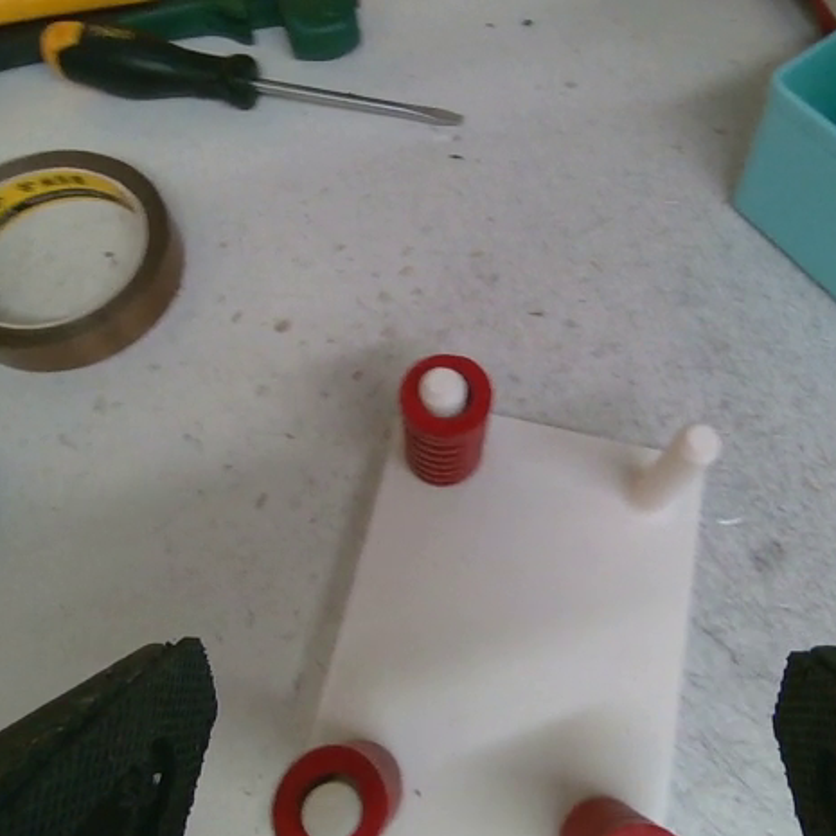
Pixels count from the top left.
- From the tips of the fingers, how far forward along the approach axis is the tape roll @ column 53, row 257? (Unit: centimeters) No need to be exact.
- Around 24 centimeters forward.
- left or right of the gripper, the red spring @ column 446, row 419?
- Looks like left.
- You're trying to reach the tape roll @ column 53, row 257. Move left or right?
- Should be left.
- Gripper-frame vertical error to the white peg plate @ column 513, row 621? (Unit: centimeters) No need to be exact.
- Shift 10 centimeters down.
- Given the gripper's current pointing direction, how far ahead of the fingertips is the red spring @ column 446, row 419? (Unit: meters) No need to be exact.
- 0.13 meters from the fingertips.
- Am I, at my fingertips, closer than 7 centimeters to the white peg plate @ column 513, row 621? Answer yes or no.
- no
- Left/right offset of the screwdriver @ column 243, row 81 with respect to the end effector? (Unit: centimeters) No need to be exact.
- From here, 12 centimeters to the left.
